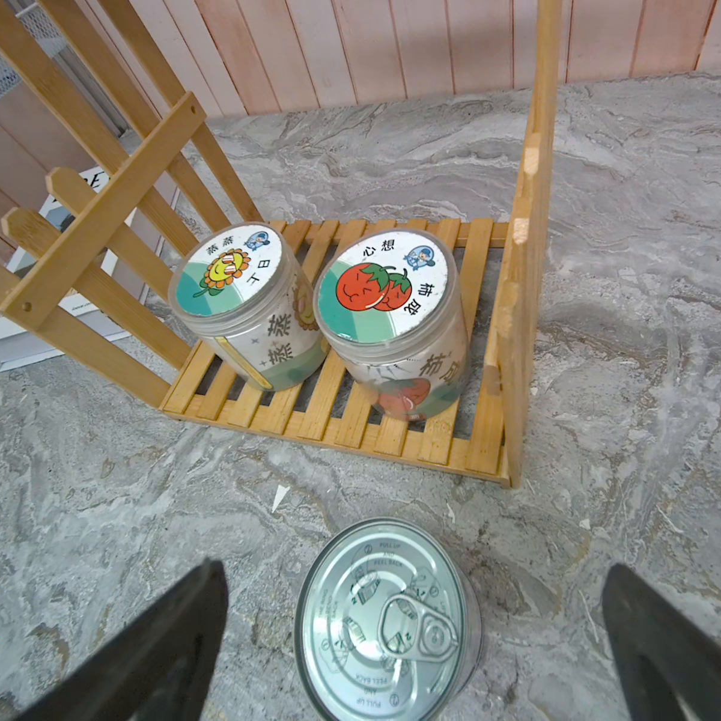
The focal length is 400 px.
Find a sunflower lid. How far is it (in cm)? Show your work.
Pixel: (229, 268)
Edges: (172, 304), (280, 237)
Size in the image = √((280 − 172)² + (304 − 237)²) = 127 px
True size ≈ 7.9 cm
Distance = focal length × true size / size in the image = 400 × 7.9 / 127 = 24.9 cm
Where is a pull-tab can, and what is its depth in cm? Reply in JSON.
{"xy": [386, 609], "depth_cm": 17.1}
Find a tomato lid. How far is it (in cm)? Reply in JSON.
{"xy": [382, 289], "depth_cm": 22.5}
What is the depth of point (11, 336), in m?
0.409
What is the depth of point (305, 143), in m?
0.547
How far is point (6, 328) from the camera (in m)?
0.413
